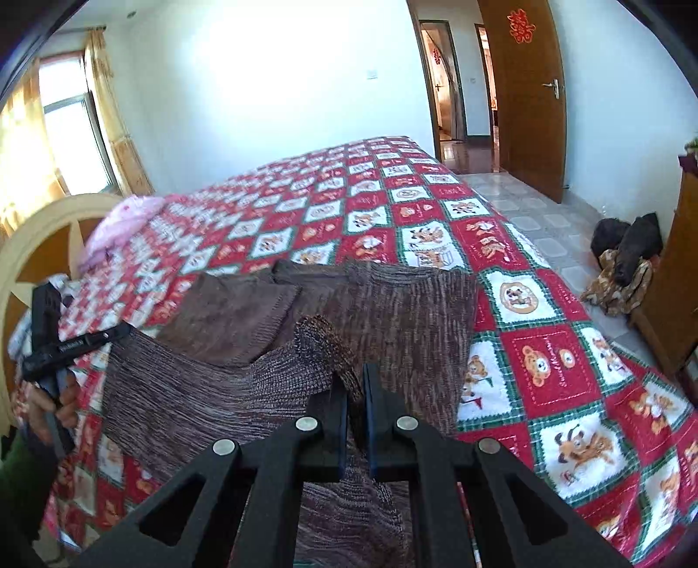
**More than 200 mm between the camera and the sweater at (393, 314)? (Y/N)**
Y

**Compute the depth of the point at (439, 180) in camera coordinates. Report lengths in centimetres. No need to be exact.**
58 cm

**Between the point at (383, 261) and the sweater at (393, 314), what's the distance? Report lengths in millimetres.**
115 mm

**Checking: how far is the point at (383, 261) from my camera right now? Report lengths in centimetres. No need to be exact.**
37 cm

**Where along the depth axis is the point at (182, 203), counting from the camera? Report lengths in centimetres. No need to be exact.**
122 cm

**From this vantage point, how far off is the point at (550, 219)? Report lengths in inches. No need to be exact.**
56 in

